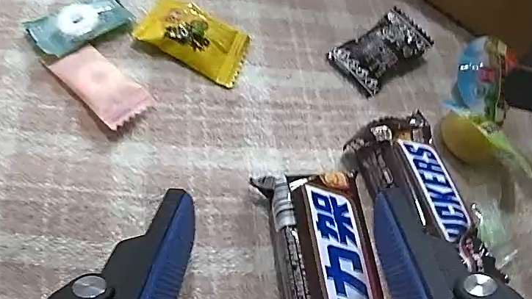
Does the left side of the frame lie nearer to the yellow packet near <176, 27> than the right side does?

yes

Would the yellow packet near <176, 27> have to shift right in the image to move horizontally toward the pink packet near <91, 76>?

no

Where should a robot be, right or left of the pink packet near <91, 76>, to pull it away from the side edge of the picture it's nearest?

right

